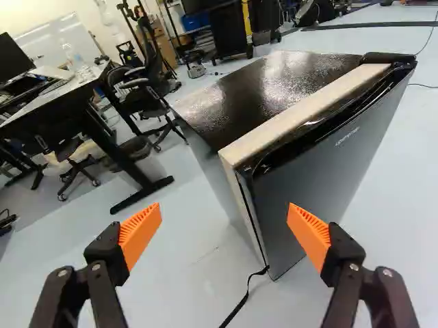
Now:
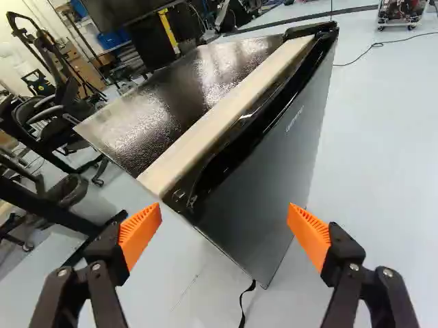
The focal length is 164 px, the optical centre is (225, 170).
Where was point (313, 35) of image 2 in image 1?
[389, 64]
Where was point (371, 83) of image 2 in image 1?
out of view
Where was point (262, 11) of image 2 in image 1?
[351, 9]
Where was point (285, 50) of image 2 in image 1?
[359, 73]
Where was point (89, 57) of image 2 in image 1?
[170, 36]
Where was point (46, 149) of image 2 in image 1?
[126, 111]
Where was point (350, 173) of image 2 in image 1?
[400, 206]
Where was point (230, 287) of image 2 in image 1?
[242, 268]
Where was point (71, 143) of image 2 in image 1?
[146, 111]
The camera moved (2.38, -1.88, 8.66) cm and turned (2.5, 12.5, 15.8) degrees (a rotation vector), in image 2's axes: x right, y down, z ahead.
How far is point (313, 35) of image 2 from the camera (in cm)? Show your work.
Match in image 1: (389, 64)
Lens distortion: too large to triangulate
Depth ~ 32.2 cm
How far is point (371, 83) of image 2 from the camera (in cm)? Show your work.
Match in image 1: out of view, so can't triangulate
Depth ~ 144.8 cm
